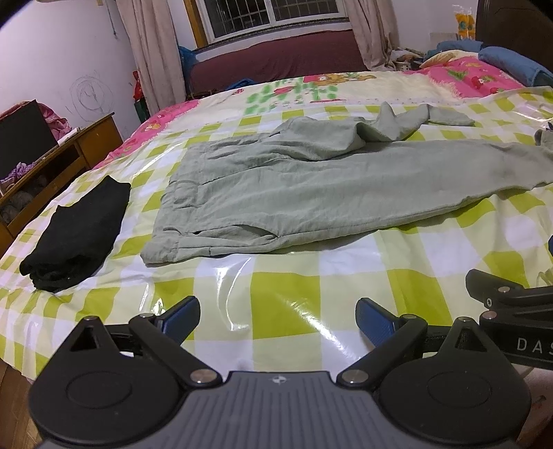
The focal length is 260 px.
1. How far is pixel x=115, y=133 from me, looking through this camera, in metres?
Looks like 1.330 metres.
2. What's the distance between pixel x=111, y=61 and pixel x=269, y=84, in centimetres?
I'd say 179.6 centimetres.
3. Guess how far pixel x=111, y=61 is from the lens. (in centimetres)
I'd estimate 158.7 centimetres.
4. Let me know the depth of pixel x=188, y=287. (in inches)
Depth: 8.8 inches.
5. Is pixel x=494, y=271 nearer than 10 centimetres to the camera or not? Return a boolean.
False
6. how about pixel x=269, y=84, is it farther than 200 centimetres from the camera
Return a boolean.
False
